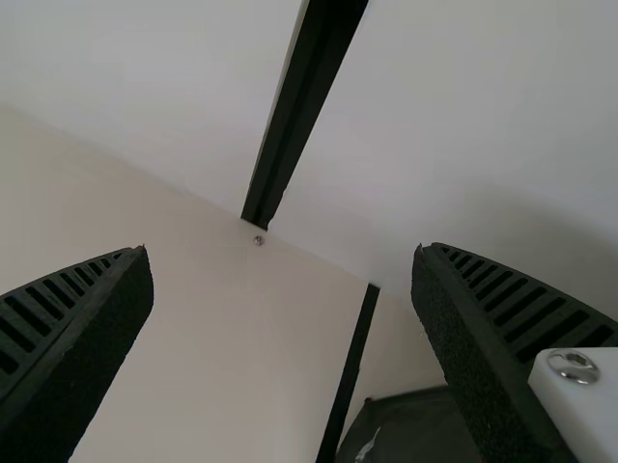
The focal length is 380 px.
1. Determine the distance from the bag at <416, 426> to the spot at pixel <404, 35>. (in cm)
I'd say 40.0 centimeters.
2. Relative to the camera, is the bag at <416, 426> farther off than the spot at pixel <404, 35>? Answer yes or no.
Yes.
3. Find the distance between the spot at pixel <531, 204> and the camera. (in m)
0.340 meters, roughly.
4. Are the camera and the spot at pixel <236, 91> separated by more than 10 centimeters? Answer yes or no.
Yes.
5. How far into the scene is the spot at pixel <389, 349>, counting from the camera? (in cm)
48.1 centimeters.
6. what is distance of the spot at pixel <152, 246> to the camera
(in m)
The spot at pixel <152, 246> sits about 0.452 meters away.
